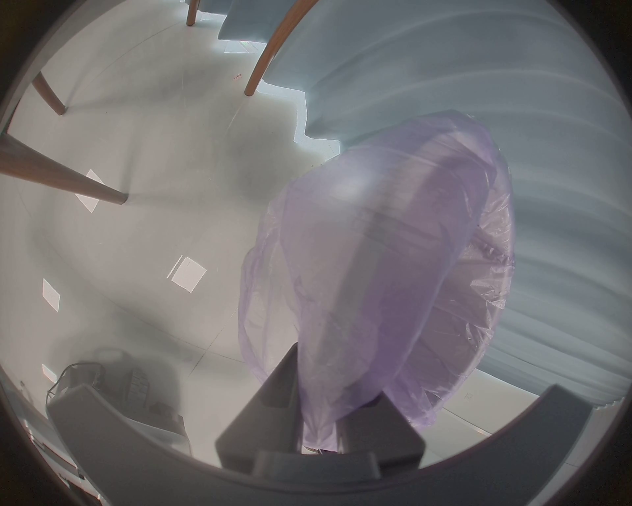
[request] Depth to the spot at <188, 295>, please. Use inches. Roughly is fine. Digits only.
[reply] 15
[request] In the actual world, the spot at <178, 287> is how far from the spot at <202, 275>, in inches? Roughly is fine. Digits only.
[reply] 3
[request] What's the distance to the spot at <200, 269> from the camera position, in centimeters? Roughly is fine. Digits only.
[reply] 40
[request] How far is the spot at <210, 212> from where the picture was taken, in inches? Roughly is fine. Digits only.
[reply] 15
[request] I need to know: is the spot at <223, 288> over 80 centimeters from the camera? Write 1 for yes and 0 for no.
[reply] 0
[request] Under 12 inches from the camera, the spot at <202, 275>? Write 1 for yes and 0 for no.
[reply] 0
